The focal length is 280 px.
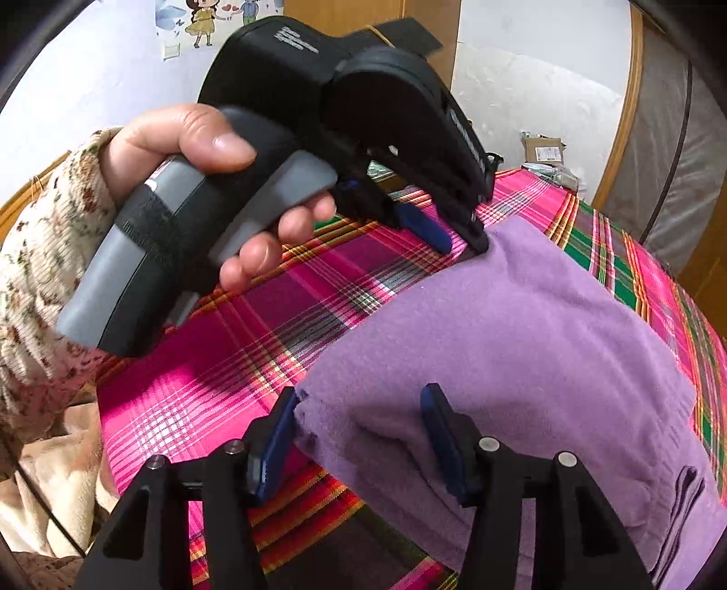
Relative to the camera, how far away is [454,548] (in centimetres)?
7.9

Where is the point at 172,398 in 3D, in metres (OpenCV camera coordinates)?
(-0.101, 0.043, 0.121)

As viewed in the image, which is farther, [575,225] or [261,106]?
[575,225]

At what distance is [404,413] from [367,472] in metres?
0.029

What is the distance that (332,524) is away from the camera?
0.092 meters

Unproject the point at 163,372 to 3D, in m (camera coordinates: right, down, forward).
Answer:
(-0.114, 0.031, 0.130)

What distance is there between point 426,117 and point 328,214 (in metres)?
0.056

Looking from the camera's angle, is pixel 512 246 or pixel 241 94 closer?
pixel 241 94

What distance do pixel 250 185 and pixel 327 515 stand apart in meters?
0.130

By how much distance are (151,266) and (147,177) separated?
0.034 metres

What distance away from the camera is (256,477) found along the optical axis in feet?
0.217

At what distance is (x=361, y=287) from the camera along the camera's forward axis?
0.182 m

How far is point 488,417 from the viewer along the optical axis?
114 millimetres

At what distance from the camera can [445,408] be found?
9.5 cm

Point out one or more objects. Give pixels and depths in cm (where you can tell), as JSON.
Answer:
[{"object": "beige blanket", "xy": [46, 476]}, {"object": "garment", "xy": [522, 341], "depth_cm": 13.7}]

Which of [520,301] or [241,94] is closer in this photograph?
[241,94]

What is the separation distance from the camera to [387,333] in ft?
0.425

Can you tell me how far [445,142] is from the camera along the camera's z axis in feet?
0.274
